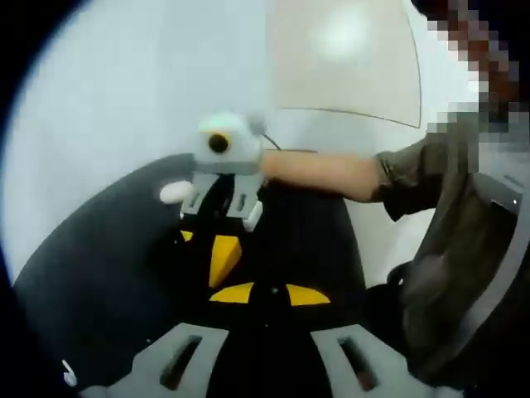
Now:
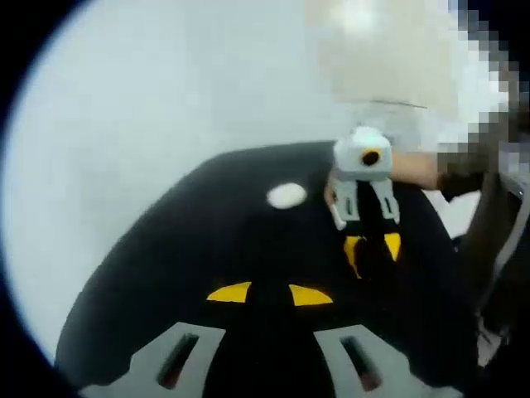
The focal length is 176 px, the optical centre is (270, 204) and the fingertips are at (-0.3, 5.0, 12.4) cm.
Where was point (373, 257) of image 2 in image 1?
[194, 258]
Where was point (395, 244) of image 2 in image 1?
[227, 249]
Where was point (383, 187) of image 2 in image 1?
[245, 182]
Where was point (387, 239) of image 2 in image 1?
[217, 241]
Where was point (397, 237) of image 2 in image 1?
[233, 241]
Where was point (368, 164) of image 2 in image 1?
[219, 152]
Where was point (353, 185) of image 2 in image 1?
[212, 178]
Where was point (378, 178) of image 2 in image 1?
[238, 171]
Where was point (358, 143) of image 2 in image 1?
[204, 126]
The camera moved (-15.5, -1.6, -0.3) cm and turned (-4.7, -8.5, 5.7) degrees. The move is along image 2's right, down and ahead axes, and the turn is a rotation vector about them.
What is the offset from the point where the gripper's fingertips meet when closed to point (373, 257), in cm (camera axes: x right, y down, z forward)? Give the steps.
Same point in image 1: (194, 258)
Lens distortion: too large to triangulate
Depth by eye ≈ 15.2 cm
Right of the camera ≈ 10.7 cm
Down from the camera ≈ 5.4 cm
Offset = (right, down, depth) - fingertips = (10.7, 5.4, 15.2) - (-0.3, 5.0, 12.4) = (11.0, 0.4, 2.8) cm
If I closed now, would that point be between the fingertips? no
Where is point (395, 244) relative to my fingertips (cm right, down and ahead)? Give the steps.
Same point in image 1: (227, 249)
Lens distortion: too large to triangulate
Depth by eye ≈ 15.7 cm
Right of the camera ≈ 14.1 cm
Down from the camera ≈ 4.4 cm
Offset = (right, down, depth) - fingertips = (14.1, 4.4, 15.7) - (-0.3, 5.0, 12.4) = (14.4, -0.6, 3.3) cm
If I closed now, would that point be between the fingertips? no
